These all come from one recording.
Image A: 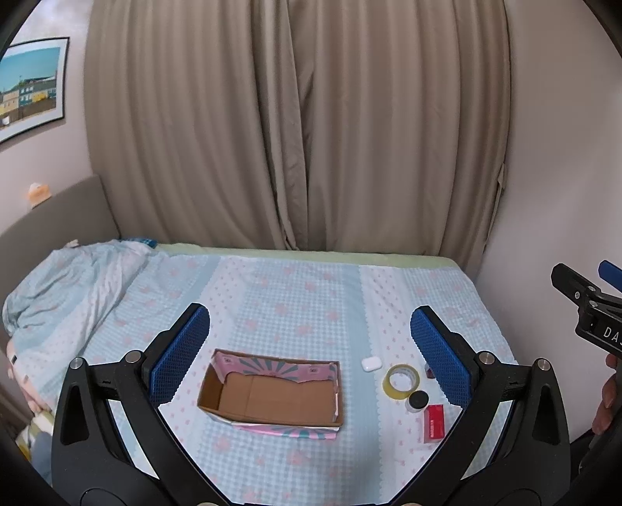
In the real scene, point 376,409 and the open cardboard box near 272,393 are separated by 29 cm, point to point.
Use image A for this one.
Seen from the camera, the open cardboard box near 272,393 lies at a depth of 53 cm.
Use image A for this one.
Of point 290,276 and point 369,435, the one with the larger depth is point 290,276.
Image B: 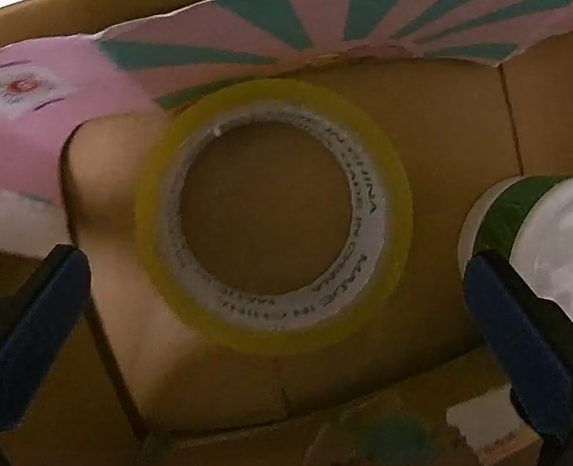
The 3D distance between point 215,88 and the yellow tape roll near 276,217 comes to 6 cm.
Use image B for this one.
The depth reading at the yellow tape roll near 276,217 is 19 cm.
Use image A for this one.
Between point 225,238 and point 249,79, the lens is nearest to point 249,79.
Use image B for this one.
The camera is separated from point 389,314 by 20 cm.
